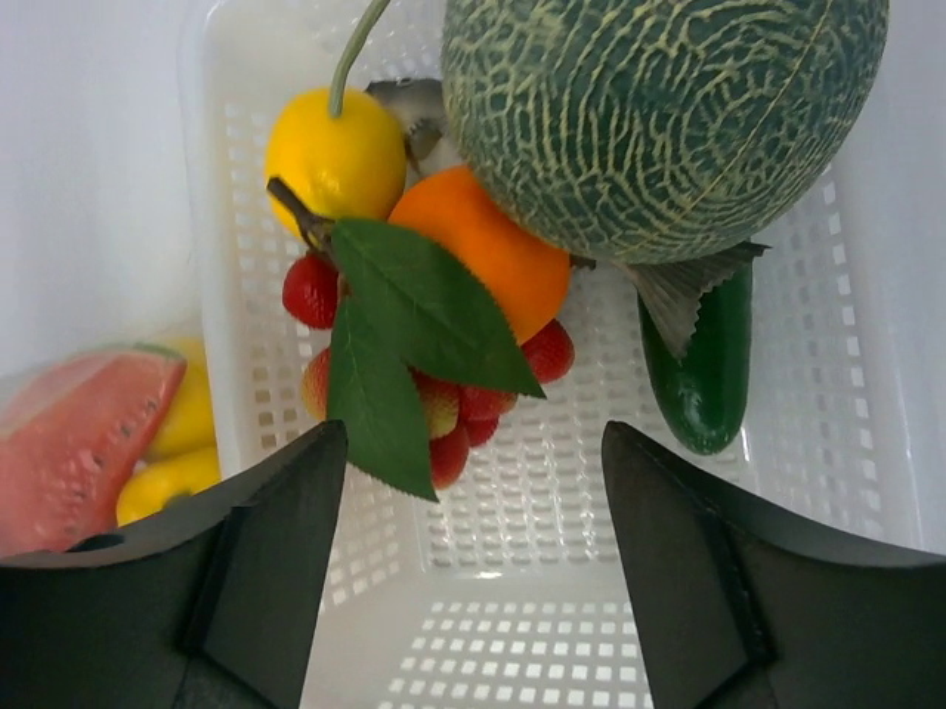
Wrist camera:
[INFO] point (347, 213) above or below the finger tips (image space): above
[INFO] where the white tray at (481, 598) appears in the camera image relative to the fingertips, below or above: below
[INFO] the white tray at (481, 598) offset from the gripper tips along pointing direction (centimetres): 2.3
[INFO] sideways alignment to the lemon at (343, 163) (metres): 0.054 left
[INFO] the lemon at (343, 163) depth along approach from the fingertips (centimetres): 13.5
